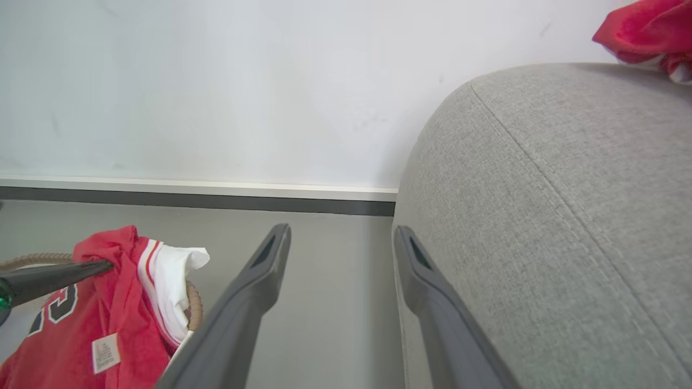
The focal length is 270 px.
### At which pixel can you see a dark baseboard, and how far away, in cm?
(189, 197), 54.9 centimeters

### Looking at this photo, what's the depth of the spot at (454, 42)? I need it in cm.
34.2

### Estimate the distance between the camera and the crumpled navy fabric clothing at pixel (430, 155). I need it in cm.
not in view

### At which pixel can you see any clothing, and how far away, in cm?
(108, 323), 25.5 centimeters

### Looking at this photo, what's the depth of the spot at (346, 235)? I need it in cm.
52.4

